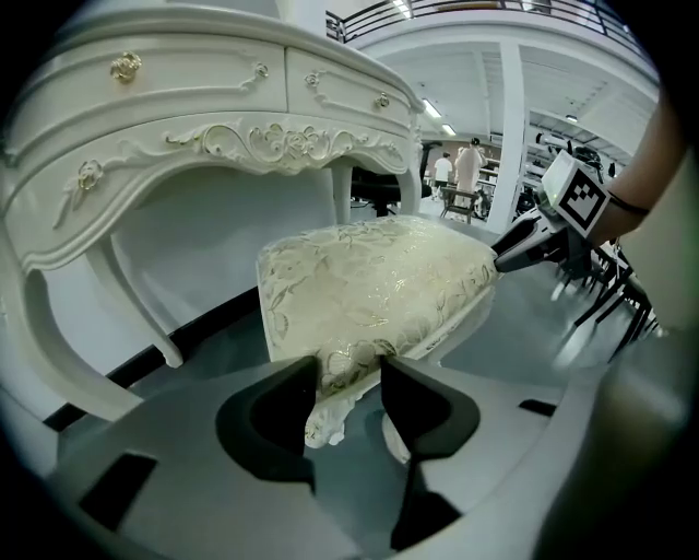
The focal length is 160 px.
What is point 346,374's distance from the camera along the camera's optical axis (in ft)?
0.308

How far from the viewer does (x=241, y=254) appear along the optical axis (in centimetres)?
55.0

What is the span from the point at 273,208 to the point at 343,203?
339 mm

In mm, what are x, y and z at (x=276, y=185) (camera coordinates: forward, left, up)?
(540, 265, 347)

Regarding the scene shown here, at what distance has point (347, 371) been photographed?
0.094m

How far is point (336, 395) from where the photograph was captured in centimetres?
9.3

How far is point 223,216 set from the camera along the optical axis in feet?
1.464

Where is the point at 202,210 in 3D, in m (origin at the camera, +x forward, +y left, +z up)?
(0.388, 0.445, 0.209)

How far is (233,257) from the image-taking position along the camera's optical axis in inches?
20.73

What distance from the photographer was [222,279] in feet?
1.694

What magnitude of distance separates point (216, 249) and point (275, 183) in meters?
0.317

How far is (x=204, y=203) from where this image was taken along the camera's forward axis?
1.264 ft

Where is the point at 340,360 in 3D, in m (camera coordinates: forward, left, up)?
(0.096, 0.005, -0.050)

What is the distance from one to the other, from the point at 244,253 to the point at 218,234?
4.60 inches

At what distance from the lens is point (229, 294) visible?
558mm

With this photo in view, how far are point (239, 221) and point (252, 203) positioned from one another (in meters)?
0.077
